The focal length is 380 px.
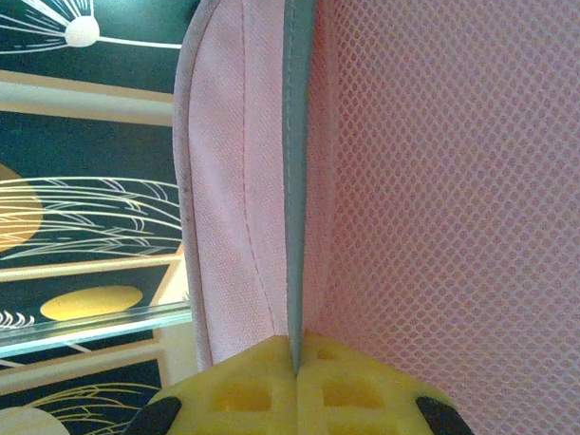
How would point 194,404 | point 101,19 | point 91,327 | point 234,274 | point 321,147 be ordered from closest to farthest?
1. point 194,404
2. point 321,147
3. point 234,274
4. point 101,19
5. point 91,327

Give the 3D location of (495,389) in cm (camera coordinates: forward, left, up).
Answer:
(8.9, -4.9, -4.1)

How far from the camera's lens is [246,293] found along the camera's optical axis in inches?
5.17

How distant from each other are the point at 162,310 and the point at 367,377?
2.844ft

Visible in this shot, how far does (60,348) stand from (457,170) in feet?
2.87

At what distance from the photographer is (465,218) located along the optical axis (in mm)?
91

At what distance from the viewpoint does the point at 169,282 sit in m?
0.76

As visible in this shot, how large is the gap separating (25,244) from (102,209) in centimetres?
11.7

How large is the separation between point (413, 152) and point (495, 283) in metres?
0.04

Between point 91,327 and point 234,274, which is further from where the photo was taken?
point 91,327

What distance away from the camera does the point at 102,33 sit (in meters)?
0.28

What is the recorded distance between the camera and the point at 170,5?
0.28 metres

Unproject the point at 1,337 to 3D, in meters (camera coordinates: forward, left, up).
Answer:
(0.691, 0.539, -0.224)

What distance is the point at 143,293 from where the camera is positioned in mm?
763

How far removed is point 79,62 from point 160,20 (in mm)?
75

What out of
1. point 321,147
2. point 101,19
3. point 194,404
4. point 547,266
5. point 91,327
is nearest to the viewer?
point 194,404

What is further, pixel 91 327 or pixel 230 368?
pixel 91 327

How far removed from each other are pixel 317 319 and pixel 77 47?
297 millimetres

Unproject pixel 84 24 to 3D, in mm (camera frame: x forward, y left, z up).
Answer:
(274, 152, 143)

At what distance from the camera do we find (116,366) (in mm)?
779

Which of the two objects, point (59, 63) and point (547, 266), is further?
point (59, 63)

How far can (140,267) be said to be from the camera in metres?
0.65

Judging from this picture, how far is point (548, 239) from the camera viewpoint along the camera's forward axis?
0.279 ft
